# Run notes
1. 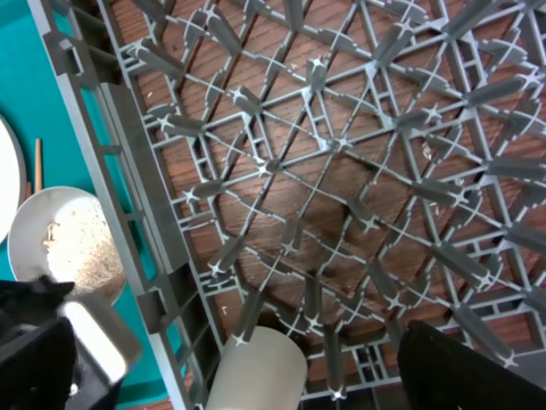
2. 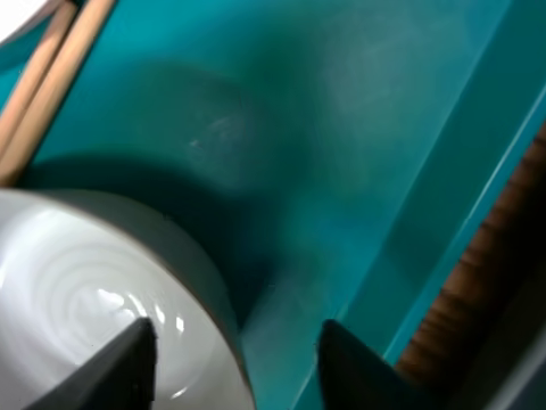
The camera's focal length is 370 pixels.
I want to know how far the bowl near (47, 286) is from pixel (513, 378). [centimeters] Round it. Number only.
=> 15
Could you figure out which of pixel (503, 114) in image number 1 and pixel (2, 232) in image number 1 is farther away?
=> pixel (2, 232) in image number 1
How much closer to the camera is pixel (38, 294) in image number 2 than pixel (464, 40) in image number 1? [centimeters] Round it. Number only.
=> 16
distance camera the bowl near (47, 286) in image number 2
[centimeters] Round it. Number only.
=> 13
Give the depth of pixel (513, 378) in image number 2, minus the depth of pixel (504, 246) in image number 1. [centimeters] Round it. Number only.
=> -20
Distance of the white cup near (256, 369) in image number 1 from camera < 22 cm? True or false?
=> False.
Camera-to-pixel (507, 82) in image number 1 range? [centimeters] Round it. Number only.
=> 23
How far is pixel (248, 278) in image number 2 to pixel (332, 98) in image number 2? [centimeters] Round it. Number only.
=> 7
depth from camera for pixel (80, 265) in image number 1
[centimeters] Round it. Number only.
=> 34
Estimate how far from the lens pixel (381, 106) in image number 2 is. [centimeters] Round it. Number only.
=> 11
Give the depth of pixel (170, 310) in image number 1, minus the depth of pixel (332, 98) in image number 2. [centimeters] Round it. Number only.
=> 16
